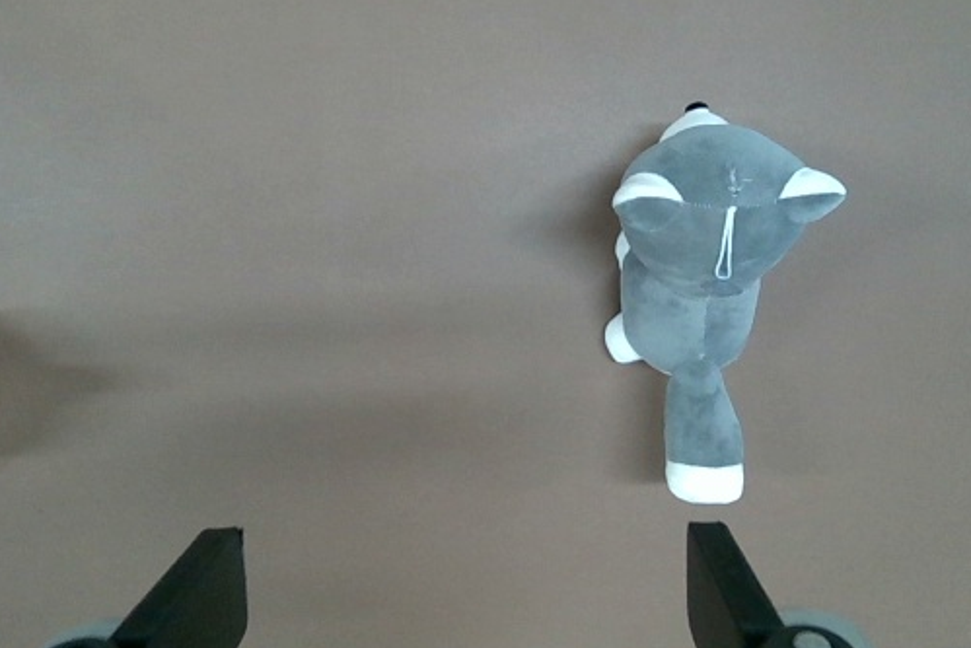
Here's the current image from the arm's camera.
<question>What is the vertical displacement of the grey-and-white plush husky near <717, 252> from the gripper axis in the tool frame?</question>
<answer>0.032 m up.</answer>
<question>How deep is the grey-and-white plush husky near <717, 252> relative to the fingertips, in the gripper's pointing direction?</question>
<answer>0.304 m.</answer>
